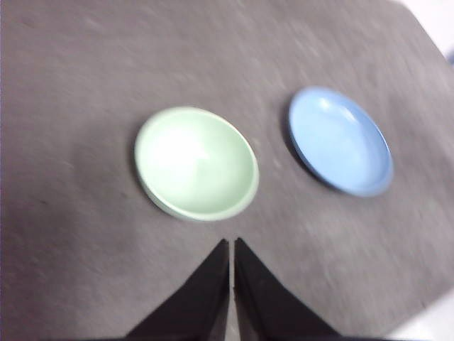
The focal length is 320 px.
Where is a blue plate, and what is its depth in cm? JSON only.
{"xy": [339, 142], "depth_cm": 55.1}
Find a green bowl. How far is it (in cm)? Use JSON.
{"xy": [197, 167], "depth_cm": 40.1}
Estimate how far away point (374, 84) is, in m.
0.699
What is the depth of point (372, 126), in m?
0.576
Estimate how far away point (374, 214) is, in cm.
50.5
